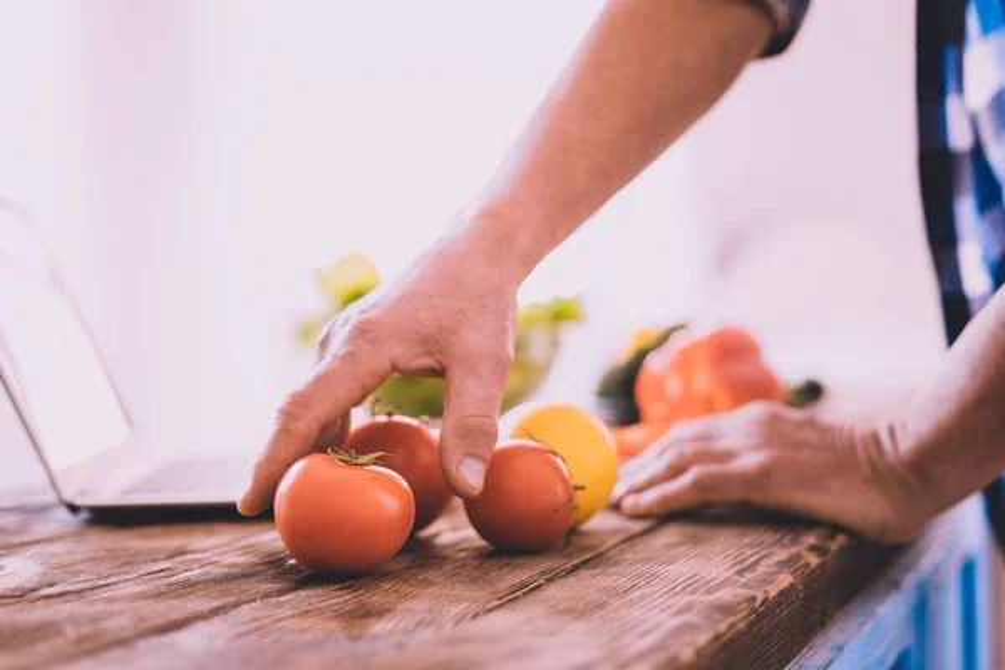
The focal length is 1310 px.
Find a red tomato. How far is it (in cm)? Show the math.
Position in the image: (342, 515)
Edge pixels: (275, 505), (411, 525)
Span in the image = sqrt((411 - 275)^2 + (525 - 505)^2) = 137 px
Actual span ≈ 7.1 cm
Depth = focal length * actual span / span in the image = 1310 * 7.1 / 137 = 67.9 cm
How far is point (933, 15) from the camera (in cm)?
91.1
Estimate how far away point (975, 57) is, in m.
0.893
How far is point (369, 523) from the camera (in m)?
0.673
